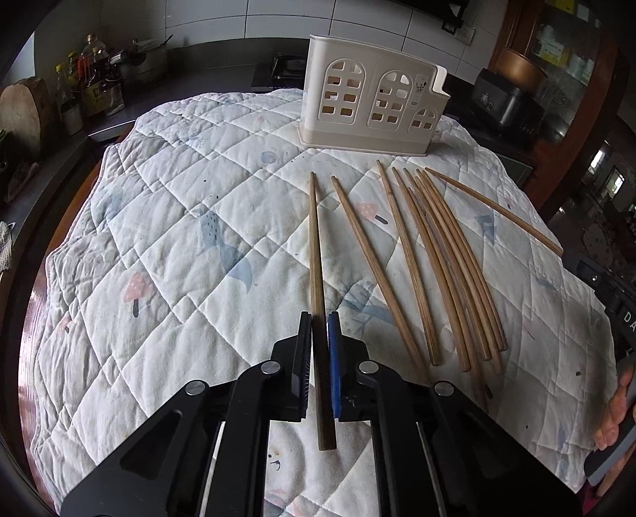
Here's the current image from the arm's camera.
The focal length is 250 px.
Along the camera's viewing axis, the holder at (370, 96) is 23.3 centimeters out.
Measured from the camera, the chopstick at (316, 247) is 17.9 centimeters away.
The distance between the camera and the spot at (162, 84) comes out to 53.9 centimeters.
In camera coordinates, the spot at (260, 164) has a depth of 24.9 centimeters.
From the lens, the spot at (233, 264) is about 17.3 centimeters away.
Measured from the camera, the farther of the spot at (451, 215) and the spot at (238, 255) is the spot at (451, 215).
